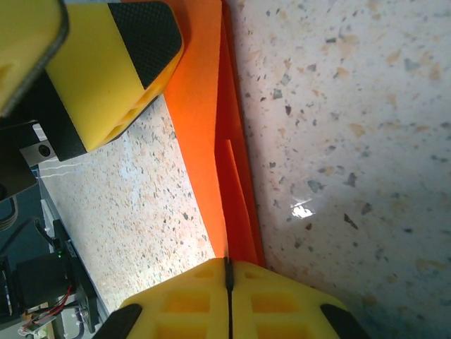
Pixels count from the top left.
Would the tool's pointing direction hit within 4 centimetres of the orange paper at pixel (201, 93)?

No

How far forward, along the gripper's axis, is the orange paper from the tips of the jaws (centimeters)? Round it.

3 centimetres

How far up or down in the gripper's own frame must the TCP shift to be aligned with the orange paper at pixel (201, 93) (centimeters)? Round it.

Up 5 centimetres

